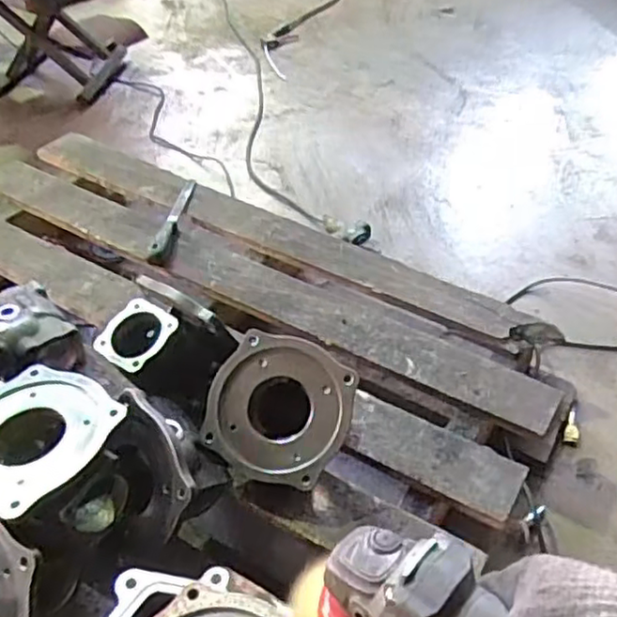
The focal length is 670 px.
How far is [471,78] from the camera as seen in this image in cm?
175.3

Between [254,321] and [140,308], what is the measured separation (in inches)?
9.91

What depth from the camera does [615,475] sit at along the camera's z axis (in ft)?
2.976

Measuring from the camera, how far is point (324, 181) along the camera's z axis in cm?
144.2

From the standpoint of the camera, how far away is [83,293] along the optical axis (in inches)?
40.90

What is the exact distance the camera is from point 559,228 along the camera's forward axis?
1.313 meters

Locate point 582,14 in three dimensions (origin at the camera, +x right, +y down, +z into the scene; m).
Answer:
(0.789, -0.846, 1.888)

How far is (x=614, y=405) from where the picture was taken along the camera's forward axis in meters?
0.989

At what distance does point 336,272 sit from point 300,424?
370 mm

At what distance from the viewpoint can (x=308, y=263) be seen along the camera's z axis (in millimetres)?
1093

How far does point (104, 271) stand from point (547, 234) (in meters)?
0.826

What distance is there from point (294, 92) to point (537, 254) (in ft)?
2.653

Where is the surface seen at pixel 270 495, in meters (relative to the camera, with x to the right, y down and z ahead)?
(-0.041, 0.208, 0.754)

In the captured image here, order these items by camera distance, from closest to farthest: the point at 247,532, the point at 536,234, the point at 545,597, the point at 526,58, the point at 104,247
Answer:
the point at 545,597
the point at 247,532
the point at 104,247
the point at 536,234
the point at 526,58

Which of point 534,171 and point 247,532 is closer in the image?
point 247,532

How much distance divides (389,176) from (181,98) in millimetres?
656

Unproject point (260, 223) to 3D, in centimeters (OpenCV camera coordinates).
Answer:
(-8.0, -14.5, 116.0)

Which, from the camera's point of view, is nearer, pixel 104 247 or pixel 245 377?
pixel 245 377

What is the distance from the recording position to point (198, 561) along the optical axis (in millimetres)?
742

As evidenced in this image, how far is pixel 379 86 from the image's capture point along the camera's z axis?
1752 millimetres

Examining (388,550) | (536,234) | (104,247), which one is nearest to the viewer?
(388,550)

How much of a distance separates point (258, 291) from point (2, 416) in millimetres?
431
